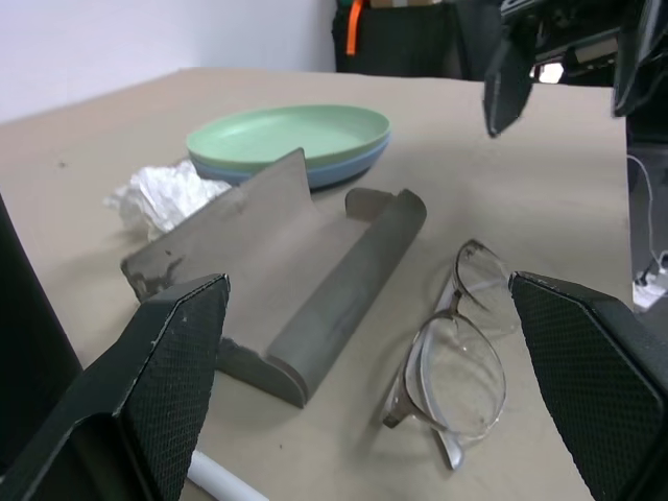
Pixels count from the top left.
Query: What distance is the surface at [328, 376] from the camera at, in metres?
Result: 0.191 m.
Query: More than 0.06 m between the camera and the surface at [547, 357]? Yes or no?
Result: Yes.
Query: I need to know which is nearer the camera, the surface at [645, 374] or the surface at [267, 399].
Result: The surface at [645, 374].
